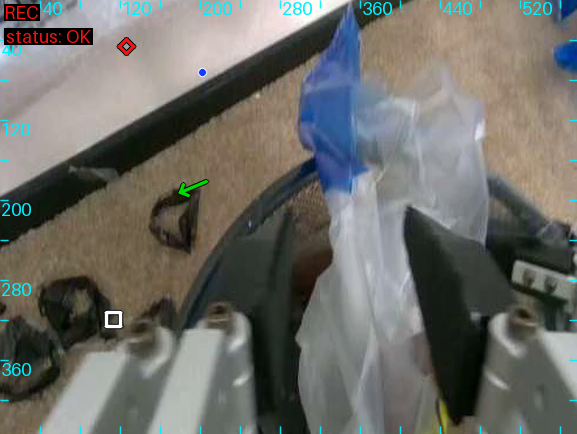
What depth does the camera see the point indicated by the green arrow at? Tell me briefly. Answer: 47.6 centimetres from the camera.
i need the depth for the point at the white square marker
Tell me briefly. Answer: Approximately 41.6 centimetres.
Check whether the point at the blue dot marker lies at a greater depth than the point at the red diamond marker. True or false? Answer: true
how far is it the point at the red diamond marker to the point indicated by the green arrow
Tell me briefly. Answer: 14.5 centimetres or so.
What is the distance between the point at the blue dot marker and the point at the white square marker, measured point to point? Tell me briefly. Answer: Looks like 23.0 centimetres.
